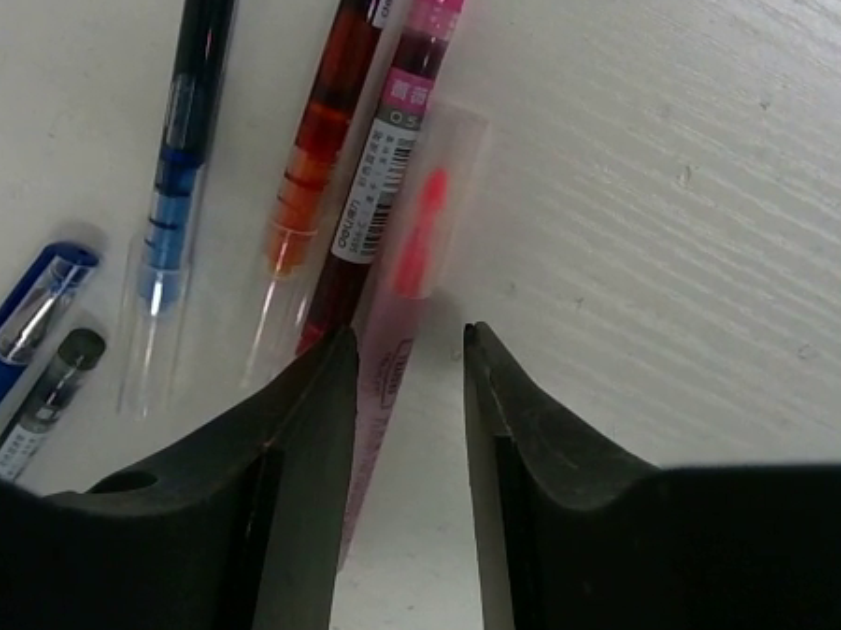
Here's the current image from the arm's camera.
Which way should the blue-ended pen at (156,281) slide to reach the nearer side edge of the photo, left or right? Left.
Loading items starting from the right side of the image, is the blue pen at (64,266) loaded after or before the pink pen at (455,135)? After.
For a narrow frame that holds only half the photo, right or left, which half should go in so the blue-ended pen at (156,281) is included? Left.
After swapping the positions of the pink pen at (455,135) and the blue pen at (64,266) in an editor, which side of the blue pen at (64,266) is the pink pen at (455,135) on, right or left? Left.
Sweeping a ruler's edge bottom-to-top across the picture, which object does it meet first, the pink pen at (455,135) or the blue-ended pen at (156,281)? The blue-ended pen.
